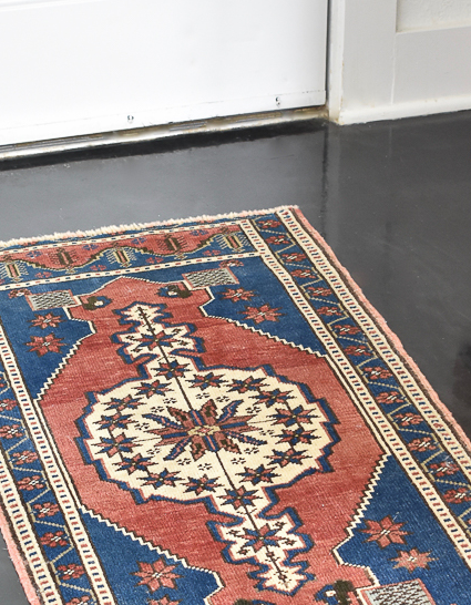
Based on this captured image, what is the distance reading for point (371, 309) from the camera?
7.59 feet

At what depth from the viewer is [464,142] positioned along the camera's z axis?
288 cm

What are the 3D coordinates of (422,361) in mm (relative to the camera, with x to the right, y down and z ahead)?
(316, 100, 2178)

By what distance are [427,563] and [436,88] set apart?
4.95 feet

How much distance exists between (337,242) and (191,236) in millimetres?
285

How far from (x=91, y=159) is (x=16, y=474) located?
3.46 ft

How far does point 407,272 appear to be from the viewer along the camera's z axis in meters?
2.42

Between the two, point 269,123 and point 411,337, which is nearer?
point 411,337

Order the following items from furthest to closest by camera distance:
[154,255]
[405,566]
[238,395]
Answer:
[154,255], [238,395], [405,566]

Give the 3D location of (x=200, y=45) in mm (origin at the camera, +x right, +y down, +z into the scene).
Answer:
(-76, -551, 2833)

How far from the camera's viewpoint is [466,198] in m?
2.66

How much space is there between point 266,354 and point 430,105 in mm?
1038

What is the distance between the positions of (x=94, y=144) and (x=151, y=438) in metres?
1.03

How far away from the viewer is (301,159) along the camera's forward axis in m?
2.82

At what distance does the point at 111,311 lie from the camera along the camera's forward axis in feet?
7.60

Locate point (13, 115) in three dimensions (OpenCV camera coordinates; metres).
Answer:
(-0.47, -0.39, 2.78)

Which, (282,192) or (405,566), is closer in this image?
(405,566)

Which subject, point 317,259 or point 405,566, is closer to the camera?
point 405,566

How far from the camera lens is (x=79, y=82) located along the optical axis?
9.15 feet

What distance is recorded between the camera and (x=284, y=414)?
2.05 meters

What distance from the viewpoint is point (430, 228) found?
8.39 feet

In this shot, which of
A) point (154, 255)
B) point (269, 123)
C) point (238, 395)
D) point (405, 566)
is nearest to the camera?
point (405, 566)

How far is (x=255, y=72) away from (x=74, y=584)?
59.2 inches
